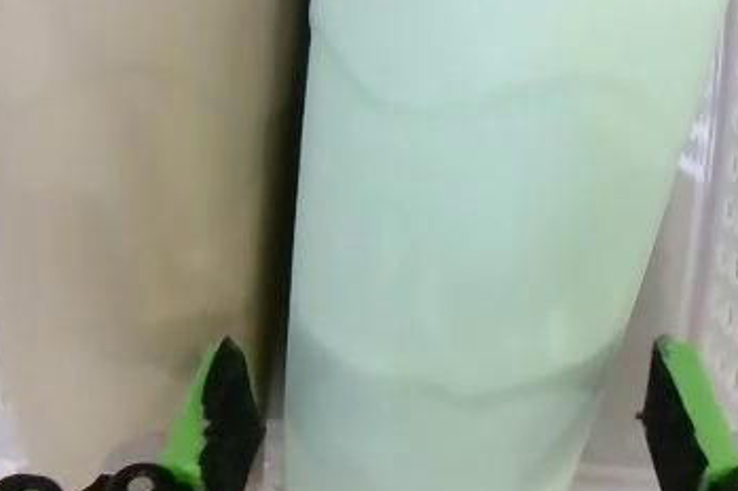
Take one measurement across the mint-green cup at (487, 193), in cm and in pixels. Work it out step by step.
Real size ≈ 6.8 cm
Edges: (300, 173), (664, 212)
Apparent size = √((664 − 300)² + (212 − 173)²) = 366 px
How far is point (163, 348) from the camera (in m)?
0.148
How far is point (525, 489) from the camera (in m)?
0.150
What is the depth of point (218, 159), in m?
0.145
